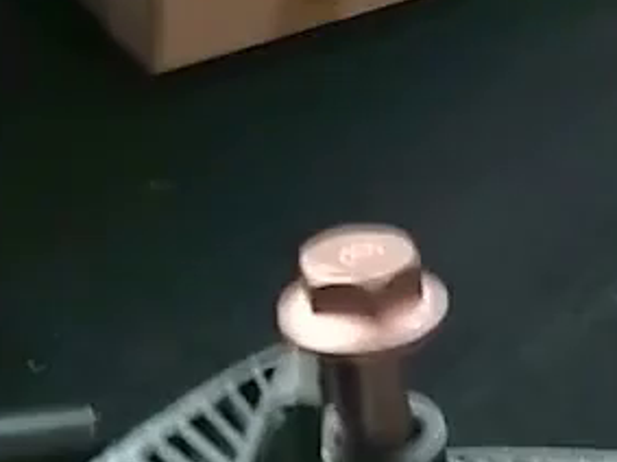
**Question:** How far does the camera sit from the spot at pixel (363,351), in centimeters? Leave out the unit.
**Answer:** 11.1

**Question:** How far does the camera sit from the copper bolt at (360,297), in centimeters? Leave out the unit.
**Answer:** 11.2

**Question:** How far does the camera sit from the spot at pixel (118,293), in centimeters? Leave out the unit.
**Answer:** 35.1

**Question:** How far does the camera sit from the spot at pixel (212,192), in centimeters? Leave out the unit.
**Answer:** 38.8

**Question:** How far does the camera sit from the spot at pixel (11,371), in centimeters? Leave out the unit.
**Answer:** 32.5

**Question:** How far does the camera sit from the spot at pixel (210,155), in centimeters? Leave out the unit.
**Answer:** 40.1

